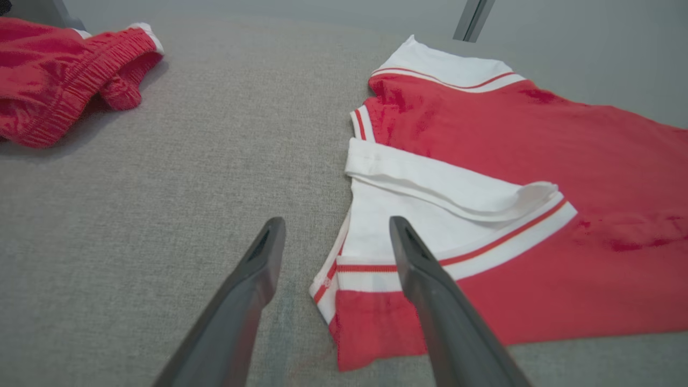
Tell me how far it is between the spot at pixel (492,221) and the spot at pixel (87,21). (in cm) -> 99.1 cm or so.
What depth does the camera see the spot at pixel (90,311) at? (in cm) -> The spot at pixel (90,311) sits about 12.3 cm away.
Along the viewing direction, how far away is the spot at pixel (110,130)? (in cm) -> 18.3 cm.
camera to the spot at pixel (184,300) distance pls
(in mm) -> The camera is 131 mm from the spot at pixel (184,300).
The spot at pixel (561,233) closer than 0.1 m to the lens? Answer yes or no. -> no
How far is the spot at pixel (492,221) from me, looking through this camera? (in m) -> Roughly 0.158 m from the viewpoint.
